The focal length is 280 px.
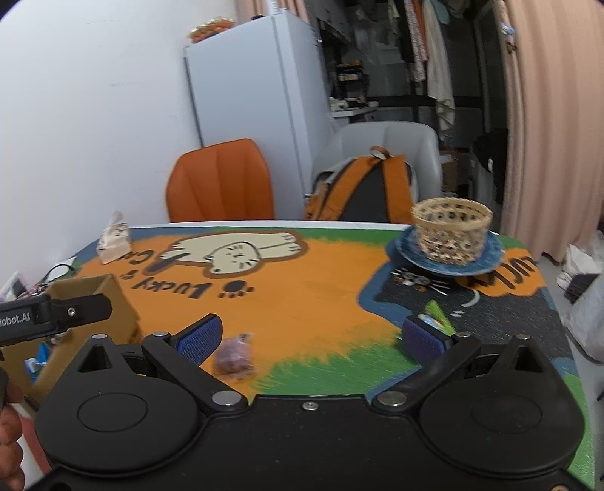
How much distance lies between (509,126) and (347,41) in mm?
1879

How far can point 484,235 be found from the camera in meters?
0.321

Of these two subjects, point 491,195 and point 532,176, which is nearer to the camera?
point 532,176

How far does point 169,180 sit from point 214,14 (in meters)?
1.061

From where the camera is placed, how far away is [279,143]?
3.709ft

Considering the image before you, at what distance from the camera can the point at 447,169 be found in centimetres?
235.1

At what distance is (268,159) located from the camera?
3.865 feet

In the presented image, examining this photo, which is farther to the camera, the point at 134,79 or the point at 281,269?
the point at 134,79

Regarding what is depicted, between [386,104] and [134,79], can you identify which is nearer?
[134,79]

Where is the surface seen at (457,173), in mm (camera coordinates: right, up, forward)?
(1454, 746, 2456)

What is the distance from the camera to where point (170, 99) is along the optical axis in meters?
1.032

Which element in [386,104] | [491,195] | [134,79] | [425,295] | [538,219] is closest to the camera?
[425,295]

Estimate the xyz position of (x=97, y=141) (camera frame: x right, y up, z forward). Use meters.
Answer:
(-0.765, 0.389, 0.748)

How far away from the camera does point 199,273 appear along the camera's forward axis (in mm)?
465

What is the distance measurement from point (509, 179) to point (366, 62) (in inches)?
88.28

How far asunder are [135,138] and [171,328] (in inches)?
36.85

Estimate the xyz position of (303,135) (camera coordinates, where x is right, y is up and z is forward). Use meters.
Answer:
(-0.027, 0.463, 1.092)

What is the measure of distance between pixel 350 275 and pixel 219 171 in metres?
0.949

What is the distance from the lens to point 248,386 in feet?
0.827

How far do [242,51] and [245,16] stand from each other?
642mm

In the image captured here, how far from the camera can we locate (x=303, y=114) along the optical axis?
1.048m

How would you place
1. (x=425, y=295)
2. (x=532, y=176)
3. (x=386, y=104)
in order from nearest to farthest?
(x=425, y=295) < (x=532, y=176) < (x=386, y=104)

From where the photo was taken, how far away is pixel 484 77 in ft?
6.860
